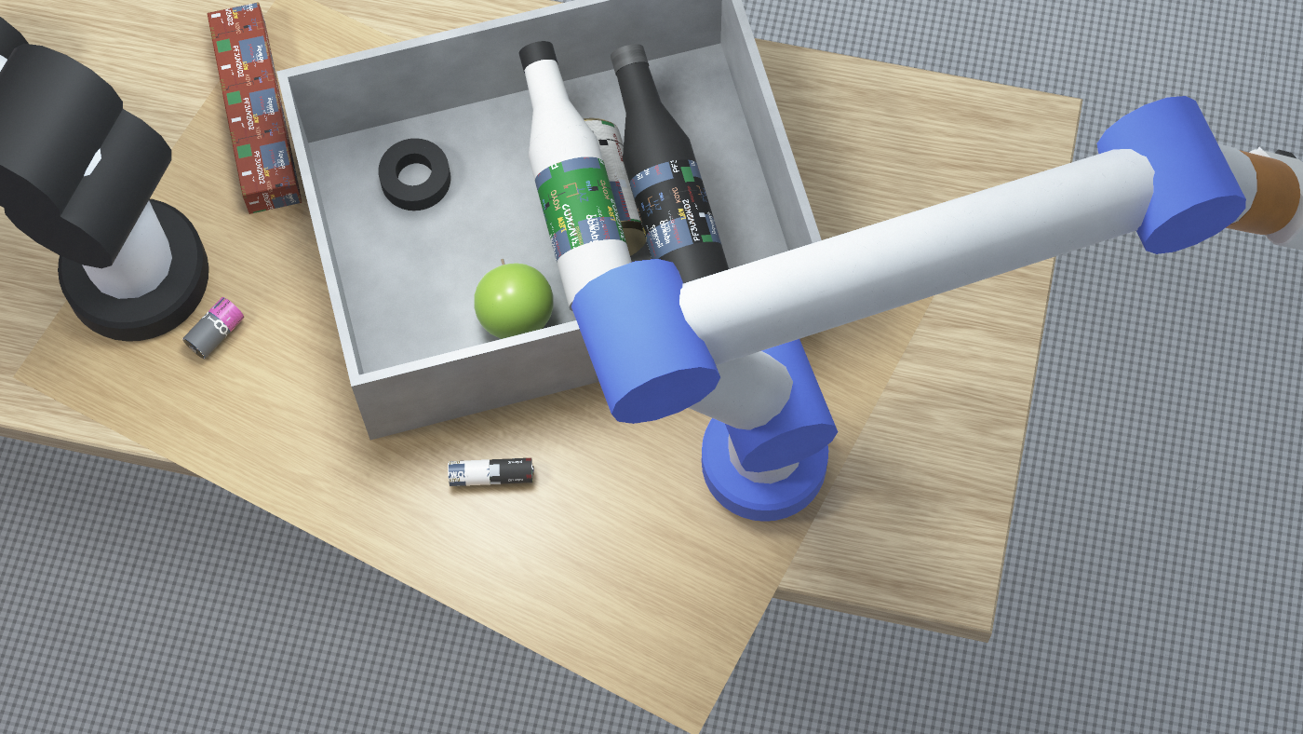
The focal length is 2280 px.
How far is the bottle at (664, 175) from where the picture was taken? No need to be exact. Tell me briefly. The camera is 1.9 m from the bottle at (664, 175).
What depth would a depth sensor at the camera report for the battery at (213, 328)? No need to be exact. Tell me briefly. 2.0 m or so.
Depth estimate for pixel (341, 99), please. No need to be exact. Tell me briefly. 2.0 m or so.
